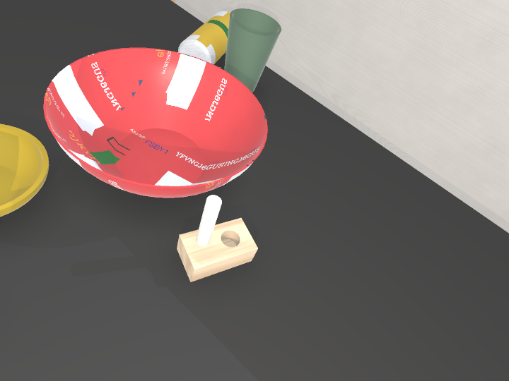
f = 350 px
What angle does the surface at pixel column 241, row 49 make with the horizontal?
~84 deg
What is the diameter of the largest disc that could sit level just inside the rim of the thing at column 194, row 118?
~20.8 cm
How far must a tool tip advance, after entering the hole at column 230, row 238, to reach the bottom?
~1.5 cm
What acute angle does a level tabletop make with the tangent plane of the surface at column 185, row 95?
~52 deg
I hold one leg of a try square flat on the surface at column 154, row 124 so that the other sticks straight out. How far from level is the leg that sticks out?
~48 deg
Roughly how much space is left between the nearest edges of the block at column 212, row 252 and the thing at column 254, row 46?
~24.4 cm
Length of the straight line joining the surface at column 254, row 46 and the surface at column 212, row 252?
~29.1 cm
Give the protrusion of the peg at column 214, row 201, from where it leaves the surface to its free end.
~5.9 cm
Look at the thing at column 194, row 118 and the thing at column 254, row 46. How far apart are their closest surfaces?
~6.9 cm
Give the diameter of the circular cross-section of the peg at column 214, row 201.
~1.3 cm
